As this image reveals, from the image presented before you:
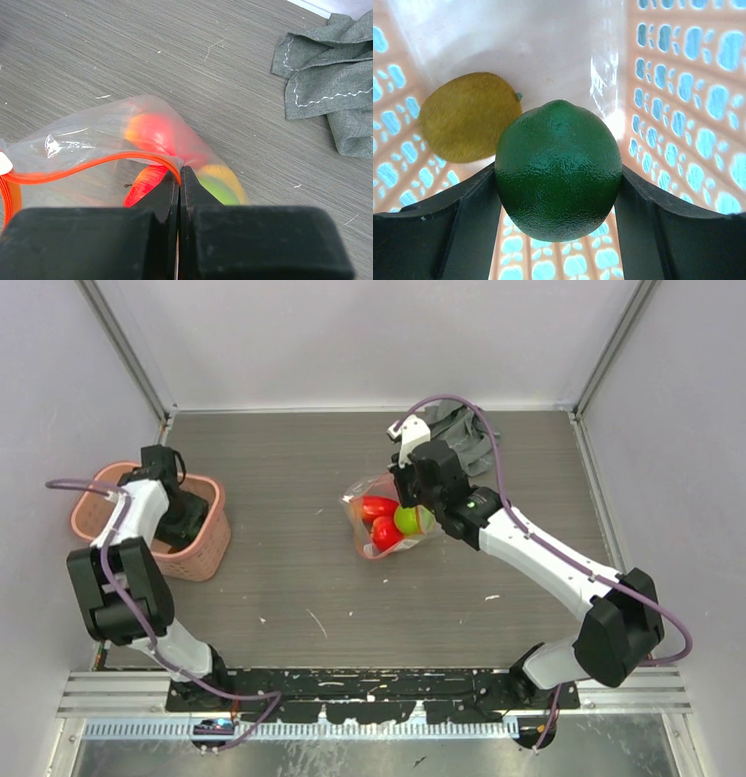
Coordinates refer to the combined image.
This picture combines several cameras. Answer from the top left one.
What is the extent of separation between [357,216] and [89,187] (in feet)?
1.340

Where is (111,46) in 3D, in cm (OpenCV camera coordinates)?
(-12.5, -16.7, 39.7)

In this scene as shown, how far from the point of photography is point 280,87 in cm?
38.6

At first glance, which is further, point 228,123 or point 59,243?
point 228,123

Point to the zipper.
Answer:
(88, 165)

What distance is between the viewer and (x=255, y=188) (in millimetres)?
350

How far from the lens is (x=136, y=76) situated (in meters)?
0.386

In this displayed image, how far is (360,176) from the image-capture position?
0.356 m

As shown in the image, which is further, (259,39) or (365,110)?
(259,39)

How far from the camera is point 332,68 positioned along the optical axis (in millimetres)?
353

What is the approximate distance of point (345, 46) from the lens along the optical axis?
360 millimetres

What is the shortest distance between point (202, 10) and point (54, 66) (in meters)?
0.281

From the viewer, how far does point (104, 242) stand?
3.1 cm

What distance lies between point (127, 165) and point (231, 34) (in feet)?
0.953

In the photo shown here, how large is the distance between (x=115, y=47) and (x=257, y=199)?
34.5 centimetres

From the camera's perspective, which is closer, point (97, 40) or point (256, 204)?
point (256, 204)

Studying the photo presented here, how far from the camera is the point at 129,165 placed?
1.162ft

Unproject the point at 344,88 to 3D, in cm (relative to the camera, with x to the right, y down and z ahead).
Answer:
(24.5, -8.2, 34.4)
